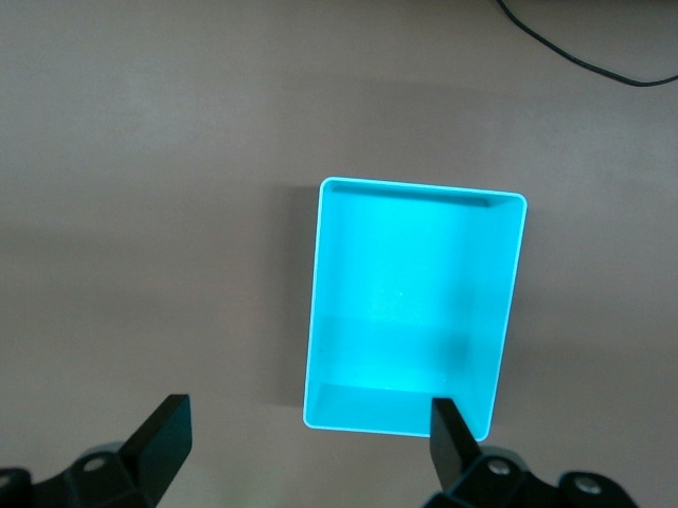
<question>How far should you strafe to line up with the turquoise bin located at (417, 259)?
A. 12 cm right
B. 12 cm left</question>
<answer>A</answer>
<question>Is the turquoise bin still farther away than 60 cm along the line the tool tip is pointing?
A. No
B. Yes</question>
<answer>A</answer>
